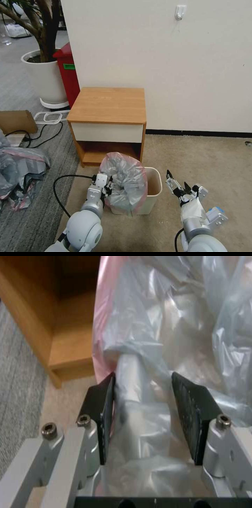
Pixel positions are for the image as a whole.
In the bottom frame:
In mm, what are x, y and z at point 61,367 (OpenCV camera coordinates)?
(-152, -26, 403)

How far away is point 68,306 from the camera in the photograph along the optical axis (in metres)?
0.481

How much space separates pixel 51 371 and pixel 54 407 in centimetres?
6.8

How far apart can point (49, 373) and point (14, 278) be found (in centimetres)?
16.1

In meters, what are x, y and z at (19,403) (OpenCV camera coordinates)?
(-0.275, 0.043, 0.445)

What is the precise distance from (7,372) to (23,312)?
0.245m

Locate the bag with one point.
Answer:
[177, 326]

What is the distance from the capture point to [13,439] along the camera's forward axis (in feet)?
1.323

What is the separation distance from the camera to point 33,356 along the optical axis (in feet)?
1.682

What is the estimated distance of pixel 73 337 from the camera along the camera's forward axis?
0.426m

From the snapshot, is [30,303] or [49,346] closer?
[30,303]

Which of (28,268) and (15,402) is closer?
(28,268)

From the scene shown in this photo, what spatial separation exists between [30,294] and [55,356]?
0.356 ft

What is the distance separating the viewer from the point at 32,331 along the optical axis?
1.127ft

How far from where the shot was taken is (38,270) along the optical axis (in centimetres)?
39.3

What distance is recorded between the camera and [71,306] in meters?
0.479

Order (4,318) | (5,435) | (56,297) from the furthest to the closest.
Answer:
(4,318)
(56,297)
(5,435)

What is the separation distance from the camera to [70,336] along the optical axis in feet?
1.407
